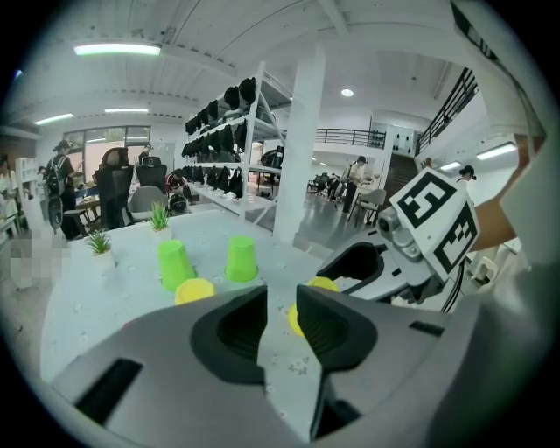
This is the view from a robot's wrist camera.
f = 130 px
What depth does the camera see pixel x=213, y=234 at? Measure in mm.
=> About 404mm
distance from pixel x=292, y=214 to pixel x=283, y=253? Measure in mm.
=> About 1181mm
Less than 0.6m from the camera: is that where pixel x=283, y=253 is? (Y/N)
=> Y
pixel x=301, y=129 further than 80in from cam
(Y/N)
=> N
